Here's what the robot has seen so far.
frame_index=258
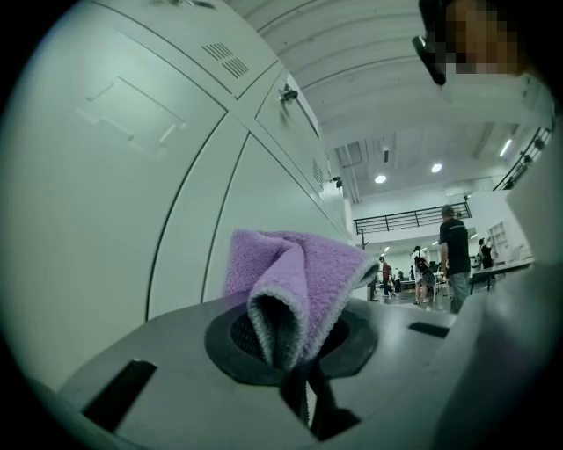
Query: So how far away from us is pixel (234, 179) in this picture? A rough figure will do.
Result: 10 cm
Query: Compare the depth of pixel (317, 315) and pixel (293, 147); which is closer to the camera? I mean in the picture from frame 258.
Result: pixel (317, 315)
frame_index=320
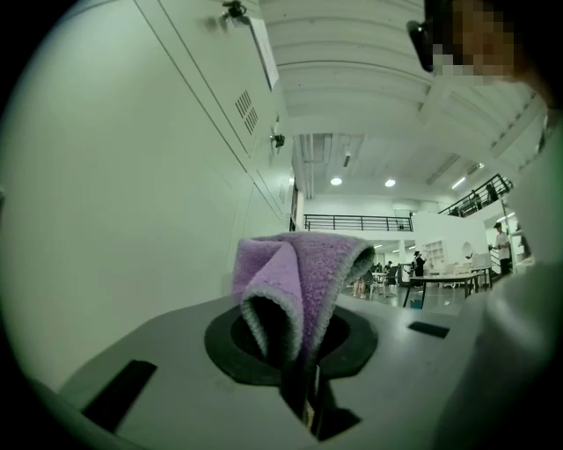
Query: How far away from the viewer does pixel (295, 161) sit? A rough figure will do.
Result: 442 cm
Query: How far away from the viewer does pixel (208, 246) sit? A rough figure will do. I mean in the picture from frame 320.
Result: 13 cm
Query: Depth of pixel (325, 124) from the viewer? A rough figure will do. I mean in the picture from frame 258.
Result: 131 cm
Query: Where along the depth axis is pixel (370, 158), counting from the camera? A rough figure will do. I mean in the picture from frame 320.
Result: 379 cm
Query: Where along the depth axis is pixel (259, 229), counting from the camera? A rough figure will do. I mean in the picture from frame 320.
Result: 27 cm
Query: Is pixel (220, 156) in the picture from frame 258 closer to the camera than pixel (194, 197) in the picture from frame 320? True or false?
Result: true
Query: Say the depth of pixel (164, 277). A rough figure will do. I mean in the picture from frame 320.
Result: 8 cm
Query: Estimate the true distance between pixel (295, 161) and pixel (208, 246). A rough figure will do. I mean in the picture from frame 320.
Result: 488 cm
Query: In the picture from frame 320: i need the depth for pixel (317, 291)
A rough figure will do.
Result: 7 cm
